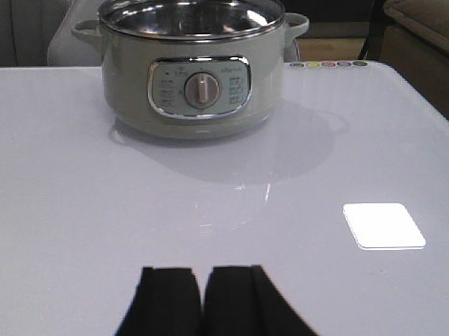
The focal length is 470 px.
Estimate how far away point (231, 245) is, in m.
0.433
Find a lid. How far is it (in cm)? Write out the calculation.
Pixel: (195, 9)
Endpoints: (112, 0), (275, 0)
Apparent size = 275 - 112 = 163 px
Physical size ~ 21.9 cm
Depth = focal length * physical size / apparent size = 470 * 21.9 / 163 = 63.1 cm
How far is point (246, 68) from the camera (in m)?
0.543
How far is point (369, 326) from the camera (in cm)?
36.4
